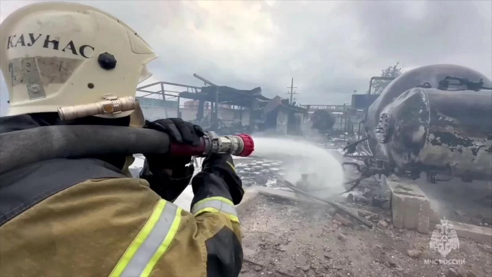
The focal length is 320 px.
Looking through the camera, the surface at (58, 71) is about 63.5 centimetres away.
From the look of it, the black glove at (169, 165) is 86.7 centimetres from the camera.
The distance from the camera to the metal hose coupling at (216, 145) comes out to 82.2 centimetres.
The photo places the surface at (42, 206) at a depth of 47.5 centimetres.
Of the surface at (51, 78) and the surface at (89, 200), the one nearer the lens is the surface at (89, 200).
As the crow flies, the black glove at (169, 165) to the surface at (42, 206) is 40.4 centimetres.
